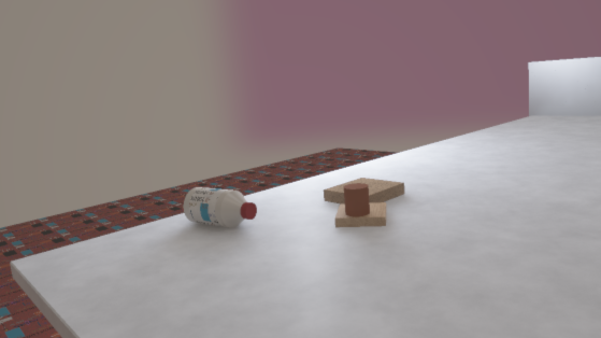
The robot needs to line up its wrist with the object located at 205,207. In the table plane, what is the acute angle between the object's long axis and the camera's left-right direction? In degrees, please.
35 degrees

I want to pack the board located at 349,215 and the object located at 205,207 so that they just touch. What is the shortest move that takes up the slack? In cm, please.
14 cm

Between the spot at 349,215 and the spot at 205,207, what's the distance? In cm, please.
26 cm

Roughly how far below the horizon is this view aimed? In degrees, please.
11 degrees

